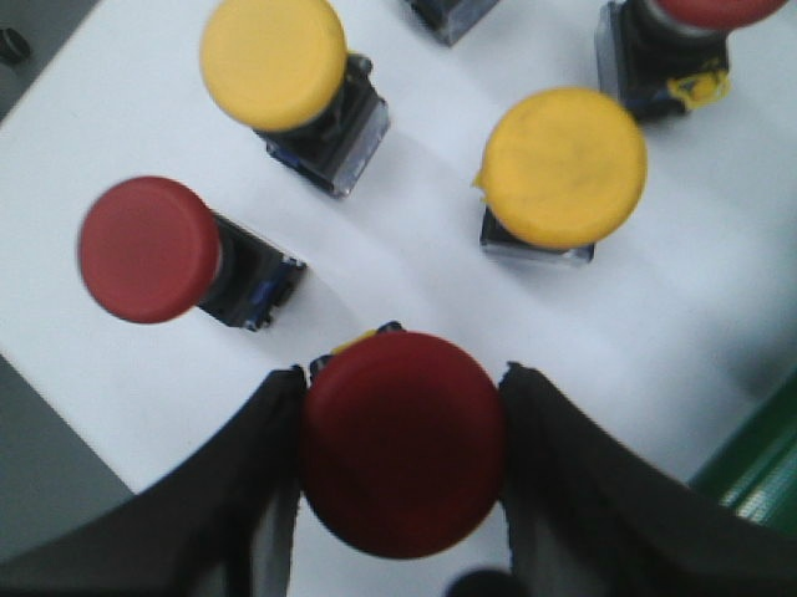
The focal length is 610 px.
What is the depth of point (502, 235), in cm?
18.8
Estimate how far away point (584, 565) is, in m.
0.079
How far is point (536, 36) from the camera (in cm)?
22.4
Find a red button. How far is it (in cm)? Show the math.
Pixel: (147, 249)
Edge pixels: (148, 177), (148, 322)
Apparent size = 322 - 177 = 145 px
True size ≈ 3.7 cm
Depth = focal length · true size / apparent size = 610 · 3.7 / 145 = 15.6 cm
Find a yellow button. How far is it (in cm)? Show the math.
Pixel: (272, 56)
Edge pixels: (201, 65), (345, 65)
Apparent size = 345 - 201 = 144 px
True size ≈ 3.7 cm
Depth = focal length · true size / apparent size = 610 · 3.7 / 144 = 15.7 cm
